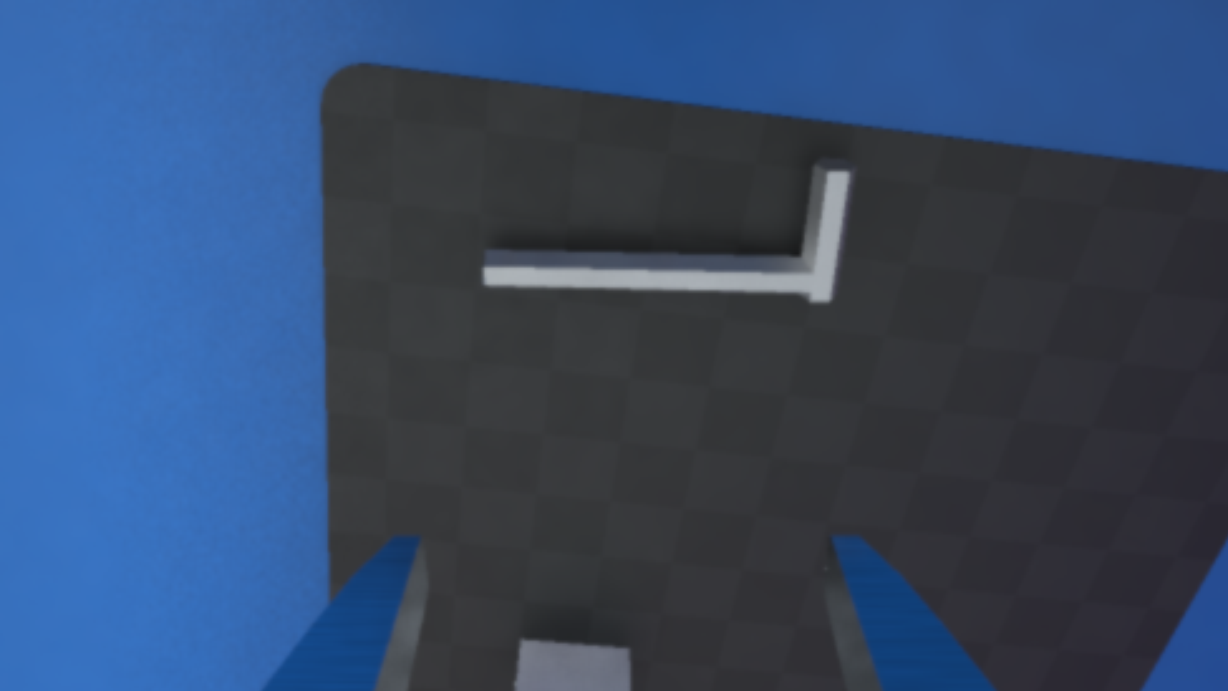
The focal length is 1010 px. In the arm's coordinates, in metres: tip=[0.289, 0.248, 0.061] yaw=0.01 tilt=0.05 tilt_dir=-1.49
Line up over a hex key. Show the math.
Hex key: at (702, 271)
Going straight down, the gripper lands at: (621, 296)
Offset right in the image ~ 0.019 m
Offset up in the image ~ 0.011 m
Image right, in the arm's axes = (cos(yaw), sin(yaw)) = (cos(0.01), sin(0.01)) = (1.000, 0.010)
Image up, in the arm's axes = (-sin(yaw), cos(yaw)) = (-0.010, 1.000)
Move = offset right * image right + offset up * image up = 0.019 * (1.000, 0.010) + 0.011 * (-0.010, 1.000) = (0.019, 0.011) m
Target = tip + move = (0.289, 0.248) + (0.019, 0.011) = (0.308, 0.259) m
Distance to move = sqrt(0.019**2 + 0.011**2) = 0.022 m
Lined up before the move (within 0.02 m)? 0.022 >= 0.02, so no
